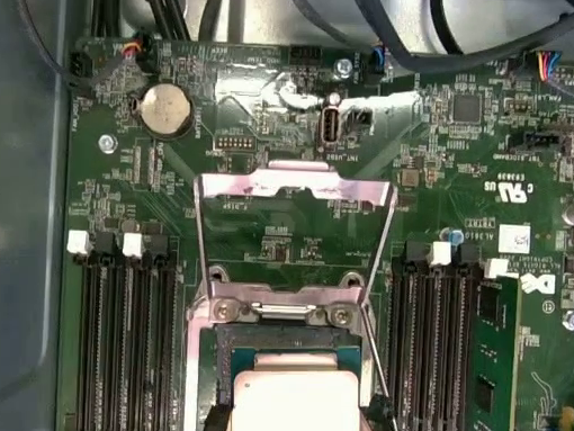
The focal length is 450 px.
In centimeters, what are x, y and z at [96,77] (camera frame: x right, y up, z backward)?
(-7.1, 5.1, -16.4)

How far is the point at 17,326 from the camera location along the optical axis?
150mm

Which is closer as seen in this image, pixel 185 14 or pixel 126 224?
pixel 126 224

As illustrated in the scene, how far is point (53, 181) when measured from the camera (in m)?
0.172

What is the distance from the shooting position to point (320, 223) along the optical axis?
0.184 meters

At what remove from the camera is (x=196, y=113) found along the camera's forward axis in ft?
0.602

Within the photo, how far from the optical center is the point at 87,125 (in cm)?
18.1

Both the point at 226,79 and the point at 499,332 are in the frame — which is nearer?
the point at 499,332

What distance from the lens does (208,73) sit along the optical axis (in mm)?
184

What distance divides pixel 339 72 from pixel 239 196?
2.57 inches

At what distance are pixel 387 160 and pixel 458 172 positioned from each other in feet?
0.098

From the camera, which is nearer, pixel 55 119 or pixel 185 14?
pixel 55 119

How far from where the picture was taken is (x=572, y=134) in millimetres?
190

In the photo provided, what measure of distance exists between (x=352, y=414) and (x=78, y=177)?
0.458ft

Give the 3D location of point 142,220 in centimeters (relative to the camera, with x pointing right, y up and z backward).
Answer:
(-5.9, -0.2, -18.1)

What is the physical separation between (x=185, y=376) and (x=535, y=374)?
0.145 meters

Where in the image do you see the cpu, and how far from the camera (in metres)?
(295, 424), 0.147 metres

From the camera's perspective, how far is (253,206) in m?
0.183
